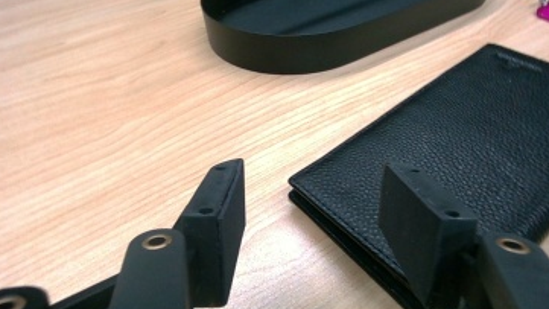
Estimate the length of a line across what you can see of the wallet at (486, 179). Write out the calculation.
True size ≈ 9.7 cm
Endpoints: (404, 100), (543, 233)
Apparent size = √((543 - 404)² + (233 - 100)²) = 192 px
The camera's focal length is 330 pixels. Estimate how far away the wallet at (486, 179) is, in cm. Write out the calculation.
Distance = focal length × true size / apparent size = 330 × 9.7 / 192 = 16.7 cm
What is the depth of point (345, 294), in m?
0.137
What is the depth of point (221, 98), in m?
0.232
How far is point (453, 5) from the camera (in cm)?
28.1
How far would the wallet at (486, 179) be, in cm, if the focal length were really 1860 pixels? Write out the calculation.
Distance = focal length × true size / apparent size = 1860 × 9.7 / 192 = 94.0 cm
